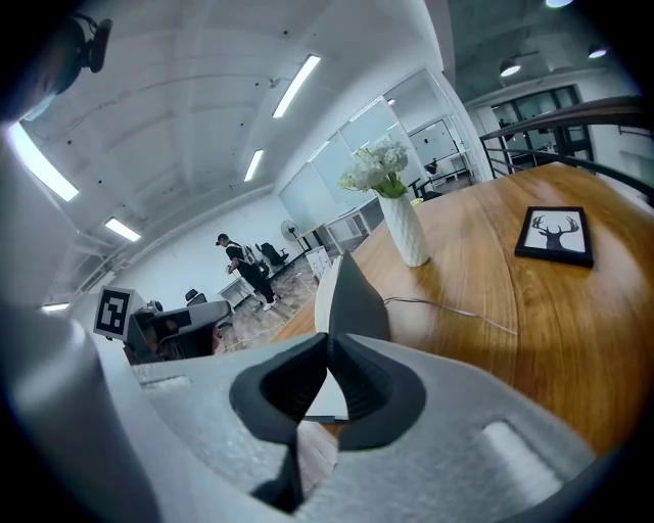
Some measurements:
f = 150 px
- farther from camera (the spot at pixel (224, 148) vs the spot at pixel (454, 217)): spot at pixel (224, 148)
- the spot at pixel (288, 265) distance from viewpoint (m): 5.36
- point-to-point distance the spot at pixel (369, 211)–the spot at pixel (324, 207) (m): 1.43
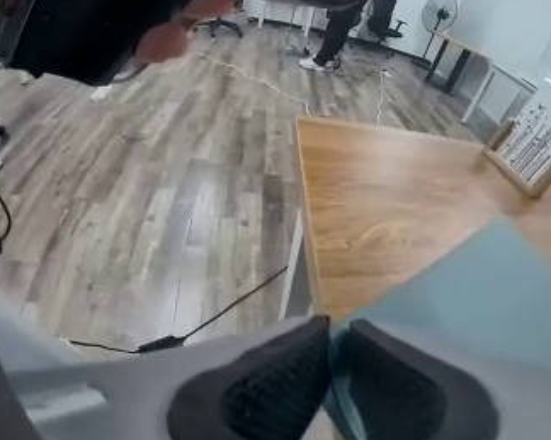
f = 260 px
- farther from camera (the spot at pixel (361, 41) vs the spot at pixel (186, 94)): spot at pixel (361, 41)
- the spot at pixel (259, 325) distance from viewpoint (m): 0.90
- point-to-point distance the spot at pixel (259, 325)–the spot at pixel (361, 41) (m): 4.94
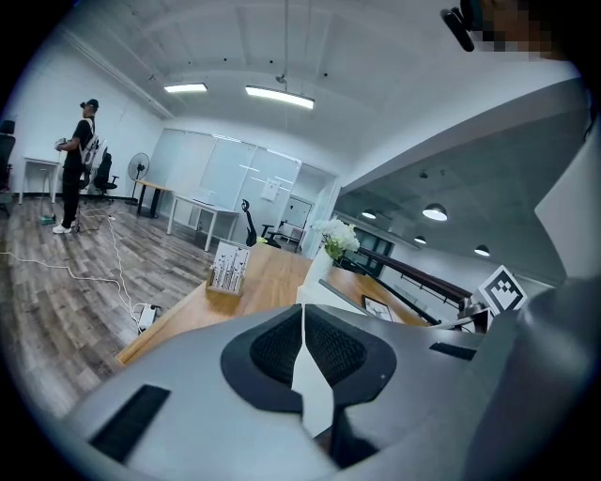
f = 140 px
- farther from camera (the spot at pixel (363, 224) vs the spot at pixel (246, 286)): spot at pixel (363, 224)
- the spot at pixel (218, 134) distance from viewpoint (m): 2.95
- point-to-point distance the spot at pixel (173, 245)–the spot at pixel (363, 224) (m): 5.24
